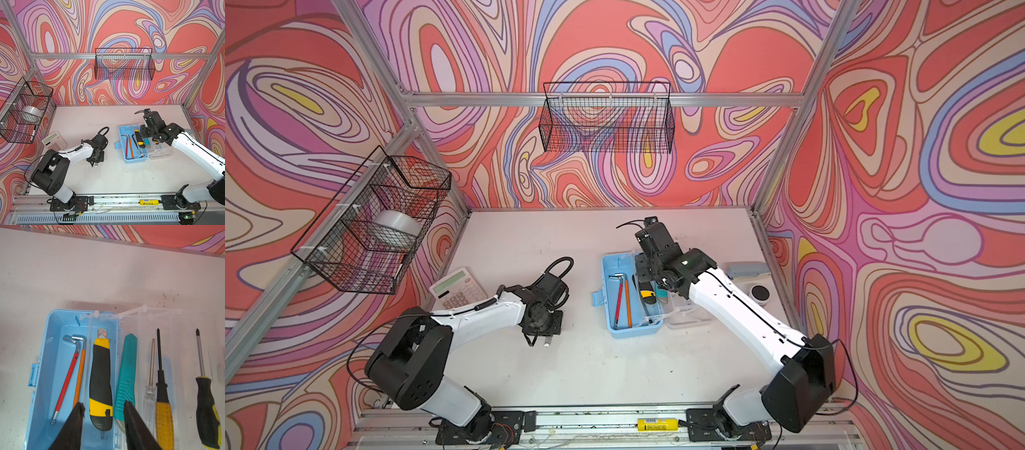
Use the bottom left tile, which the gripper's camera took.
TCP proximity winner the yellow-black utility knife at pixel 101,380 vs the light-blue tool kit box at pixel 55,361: The yellow-black utility knife
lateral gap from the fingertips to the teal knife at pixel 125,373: 1.8 inches right
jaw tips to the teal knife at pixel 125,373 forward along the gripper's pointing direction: 4.3 inches
